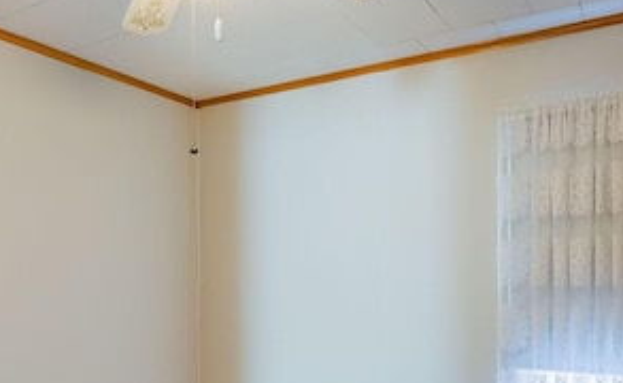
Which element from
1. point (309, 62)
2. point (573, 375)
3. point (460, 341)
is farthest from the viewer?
point (309, 62)

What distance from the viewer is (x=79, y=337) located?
2.47m

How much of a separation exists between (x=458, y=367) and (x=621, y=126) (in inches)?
44.2

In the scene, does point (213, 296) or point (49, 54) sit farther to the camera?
point (213, 296)

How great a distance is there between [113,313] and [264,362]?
2.53 feet

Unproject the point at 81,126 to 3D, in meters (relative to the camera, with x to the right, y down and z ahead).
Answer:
(-1.01, -0.26, 2.61)

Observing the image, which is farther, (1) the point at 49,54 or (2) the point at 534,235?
(1) the point at 49,54

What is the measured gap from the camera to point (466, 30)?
222 cm

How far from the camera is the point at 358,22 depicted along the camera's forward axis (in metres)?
2.18

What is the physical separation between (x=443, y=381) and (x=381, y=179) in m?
0.95

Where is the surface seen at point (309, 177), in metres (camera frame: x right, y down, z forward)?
(0.00, -0.05, 2.77)

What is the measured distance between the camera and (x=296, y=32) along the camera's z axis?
2293 millimetres

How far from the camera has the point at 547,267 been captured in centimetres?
199

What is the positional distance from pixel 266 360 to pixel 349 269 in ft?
2.24

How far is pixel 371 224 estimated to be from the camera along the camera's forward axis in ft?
8.34

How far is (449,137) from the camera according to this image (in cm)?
237

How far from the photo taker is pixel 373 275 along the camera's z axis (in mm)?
2499

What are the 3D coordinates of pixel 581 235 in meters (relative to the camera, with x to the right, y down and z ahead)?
(1.00, 0.17, 1.94)

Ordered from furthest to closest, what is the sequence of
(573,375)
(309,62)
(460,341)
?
(309,62)
(460,341)
(573,375)

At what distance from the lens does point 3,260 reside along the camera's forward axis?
2255 millimetres

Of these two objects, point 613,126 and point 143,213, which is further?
point 143,213

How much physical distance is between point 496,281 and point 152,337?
68.2 inches

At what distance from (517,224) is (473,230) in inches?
8.4
